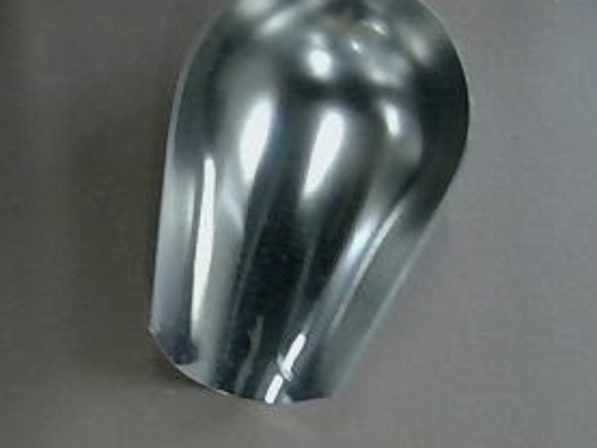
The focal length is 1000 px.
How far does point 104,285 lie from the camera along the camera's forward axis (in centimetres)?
36.1

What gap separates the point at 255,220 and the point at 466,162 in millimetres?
89

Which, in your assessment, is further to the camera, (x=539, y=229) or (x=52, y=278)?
(x=539, y=229)

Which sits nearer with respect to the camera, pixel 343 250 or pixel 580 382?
pixel 343 250

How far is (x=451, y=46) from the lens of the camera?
0.35 meters

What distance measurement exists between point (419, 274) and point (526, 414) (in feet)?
0.21

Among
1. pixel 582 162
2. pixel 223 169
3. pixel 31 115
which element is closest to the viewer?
pixel 223 169

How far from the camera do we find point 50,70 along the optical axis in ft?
1.21

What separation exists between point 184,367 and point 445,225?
110mm

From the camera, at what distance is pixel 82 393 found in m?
0.35

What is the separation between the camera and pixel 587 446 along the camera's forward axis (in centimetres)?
37.9

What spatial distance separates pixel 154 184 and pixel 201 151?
36mm

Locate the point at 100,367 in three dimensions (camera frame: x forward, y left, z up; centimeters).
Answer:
(35.7, 7.2, -5.2)

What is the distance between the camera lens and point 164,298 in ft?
1.13

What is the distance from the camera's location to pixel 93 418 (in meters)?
0.35

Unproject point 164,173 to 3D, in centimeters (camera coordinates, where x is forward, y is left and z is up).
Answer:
(34.1, 4.5, 1.7)

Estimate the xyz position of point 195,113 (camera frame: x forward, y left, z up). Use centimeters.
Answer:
(34.0, 3.5, 3.7)

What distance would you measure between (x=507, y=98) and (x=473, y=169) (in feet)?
0.10

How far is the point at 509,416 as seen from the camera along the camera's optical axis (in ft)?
1.24

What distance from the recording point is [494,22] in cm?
39.3

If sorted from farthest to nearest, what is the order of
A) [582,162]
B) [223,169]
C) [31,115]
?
[582,162], [31,115], [223,169]

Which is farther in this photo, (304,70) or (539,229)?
(539,229)

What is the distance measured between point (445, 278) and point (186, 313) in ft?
0.32
